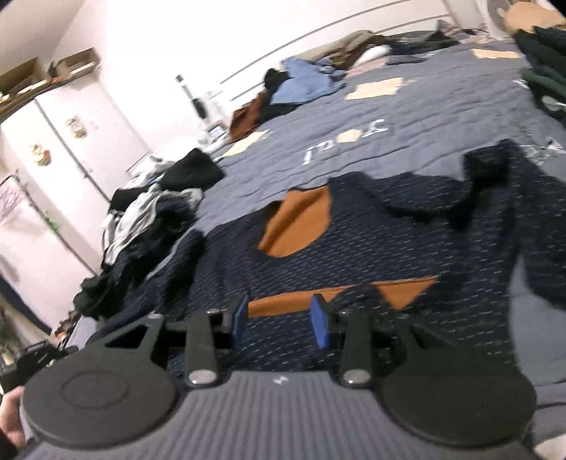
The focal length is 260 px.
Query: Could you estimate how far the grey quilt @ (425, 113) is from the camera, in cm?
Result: about 43.6 centimeters
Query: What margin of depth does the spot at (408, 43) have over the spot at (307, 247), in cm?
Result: about 75.8 centimeters
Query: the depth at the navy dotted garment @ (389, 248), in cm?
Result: about 25.3 centimeters
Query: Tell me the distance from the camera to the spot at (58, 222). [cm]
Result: about 158.8 centimeters
